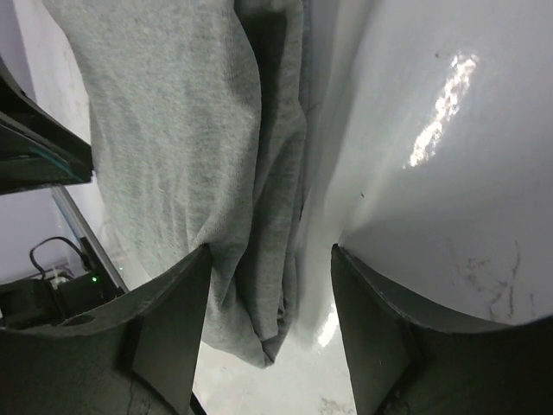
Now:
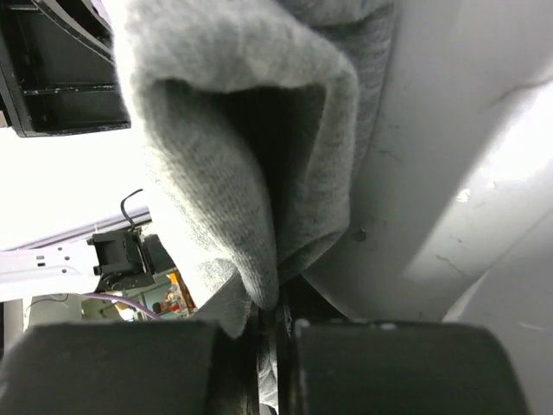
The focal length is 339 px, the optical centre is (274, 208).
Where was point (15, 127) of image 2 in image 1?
out of view
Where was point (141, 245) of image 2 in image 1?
[53, 291]
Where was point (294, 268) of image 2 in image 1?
on the gripper
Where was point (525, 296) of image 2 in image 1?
[328, 184]
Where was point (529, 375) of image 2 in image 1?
[336, 219]
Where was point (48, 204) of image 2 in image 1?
out of view
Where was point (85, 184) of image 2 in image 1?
out of view
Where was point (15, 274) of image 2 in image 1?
out of view
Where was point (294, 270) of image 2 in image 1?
on the gripper
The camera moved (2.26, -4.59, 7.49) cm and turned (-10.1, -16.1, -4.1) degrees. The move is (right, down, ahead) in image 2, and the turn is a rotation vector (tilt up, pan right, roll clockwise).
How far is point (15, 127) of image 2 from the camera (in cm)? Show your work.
In image 1: out of view, so can't triangulate
Estimated depth ≈ 18.0 cm
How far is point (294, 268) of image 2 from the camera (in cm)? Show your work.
In image 1: it moves with the camera, so can't triangulate
Estimated depth ≈ 9.6 cm
